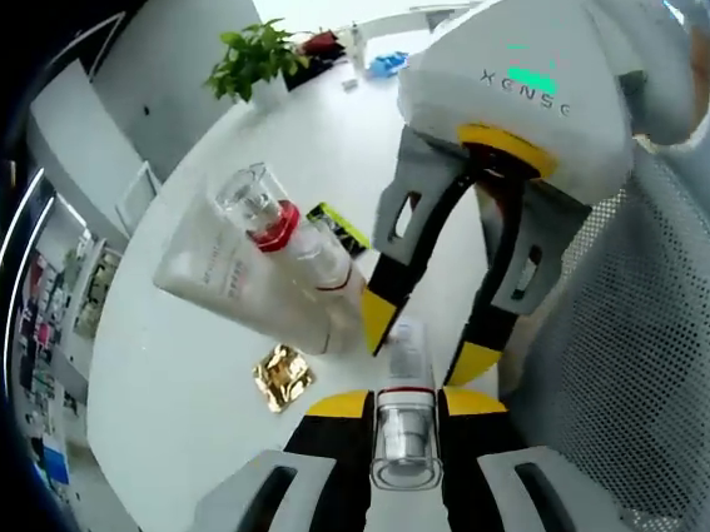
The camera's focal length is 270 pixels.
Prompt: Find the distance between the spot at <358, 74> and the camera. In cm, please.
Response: approximately 71.4 cm

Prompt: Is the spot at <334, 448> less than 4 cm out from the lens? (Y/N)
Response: N

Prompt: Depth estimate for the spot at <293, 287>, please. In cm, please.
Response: approximately 18.6 cm

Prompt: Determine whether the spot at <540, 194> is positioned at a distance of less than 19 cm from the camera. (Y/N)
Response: Y

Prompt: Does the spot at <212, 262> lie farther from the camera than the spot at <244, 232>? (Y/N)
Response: N

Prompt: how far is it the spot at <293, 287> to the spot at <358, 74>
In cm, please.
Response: approximately 83.6 cm

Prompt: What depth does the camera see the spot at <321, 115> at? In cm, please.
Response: approximately 58.0 cm

